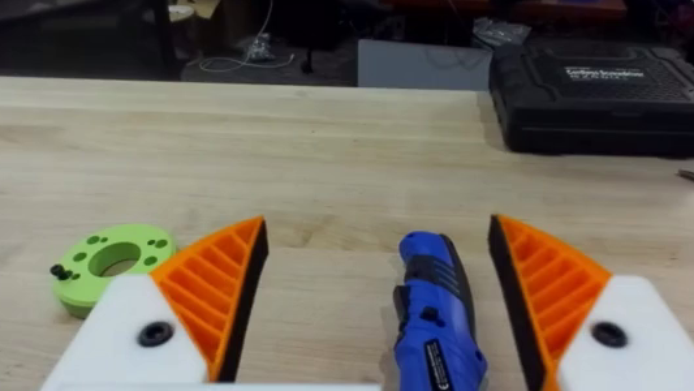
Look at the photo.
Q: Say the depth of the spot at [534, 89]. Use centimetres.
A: 49.7
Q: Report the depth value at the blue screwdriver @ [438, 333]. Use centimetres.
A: 28.9
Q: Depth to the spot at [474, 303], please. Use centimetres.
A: 35.5
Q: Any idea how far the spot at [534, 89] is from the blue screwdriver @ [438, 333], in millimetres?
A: 320
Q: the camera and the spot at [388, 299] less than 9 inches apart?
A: No
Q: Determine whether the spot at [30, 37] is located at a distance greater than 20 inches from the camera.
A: Yes
